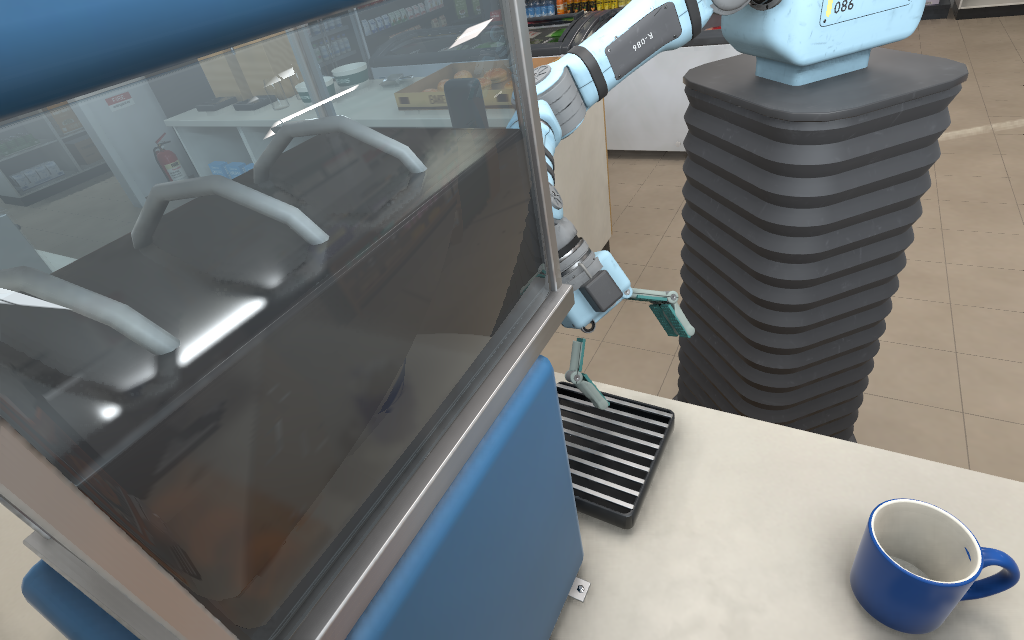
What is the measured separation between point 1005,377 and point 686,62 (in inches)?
90.29

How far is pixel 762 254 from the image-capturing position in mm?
946

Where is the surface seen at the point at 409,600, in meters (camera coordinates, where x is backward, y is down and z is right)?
(-0.293, 0.153, -0.056)

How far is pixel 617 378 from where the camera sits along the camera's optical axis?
2067mm

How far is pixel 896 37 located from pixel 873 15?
0.217 ft

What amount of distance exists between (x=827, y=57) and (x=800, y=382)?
593 millimetres

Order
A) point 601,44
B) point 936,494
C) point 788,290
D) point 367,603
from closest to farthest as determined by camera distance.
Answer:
point 367,603 < point 936,494 < point 601,44 < point 788,290

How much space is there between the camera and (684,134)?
3436mm

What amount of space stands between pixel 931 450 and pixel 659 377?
834 mm

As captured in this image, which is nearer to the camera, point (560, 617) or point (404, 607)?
point (404, 607)

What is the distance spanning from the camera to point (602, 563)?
584 millimetres

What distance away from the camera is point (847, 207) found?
0.861 m

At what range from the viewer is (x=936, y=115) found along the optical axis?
0.816 metres

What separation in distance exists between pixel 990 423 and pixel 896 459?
145.5cm

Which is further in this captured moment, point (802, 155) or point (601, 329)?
point (601, 329)

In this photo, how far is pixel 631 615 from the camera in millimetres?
537

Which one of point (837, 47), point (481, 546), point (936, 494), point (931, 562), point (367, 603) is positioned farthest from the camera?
point (837, 47)

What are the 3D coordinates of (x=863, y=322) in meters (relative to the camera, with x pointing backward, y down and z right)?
(-1.029, 0.005, 0.672)

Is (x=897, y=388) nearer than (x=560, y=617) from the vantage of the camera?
No

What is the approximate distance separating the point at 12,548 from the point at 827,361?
137.8 centimetres

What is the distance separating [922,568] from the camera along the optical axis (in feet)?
1.692

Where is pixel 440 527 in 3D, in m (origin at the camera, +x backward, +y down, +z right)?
(-0.315, 0.121, -0.042)

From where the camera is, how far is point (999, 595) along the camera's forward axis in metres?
0.498
